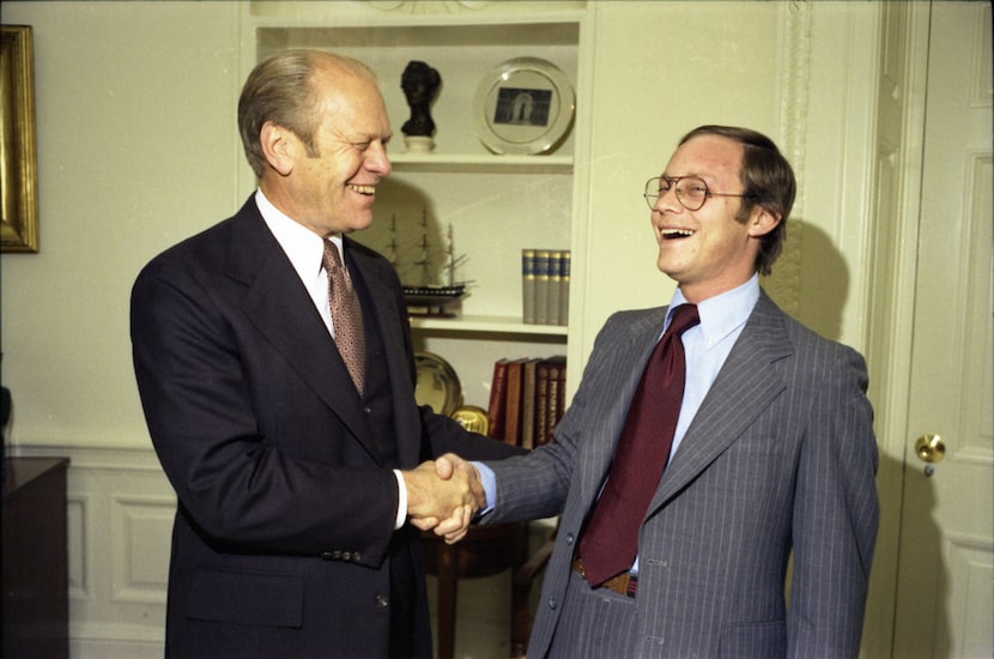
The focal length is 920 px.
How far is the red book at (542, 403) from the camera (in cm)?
303.7
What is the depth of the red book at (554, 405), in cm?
302.3
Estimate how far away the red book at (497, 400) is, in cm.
308.0
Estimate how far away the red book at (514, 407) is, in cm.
306.4
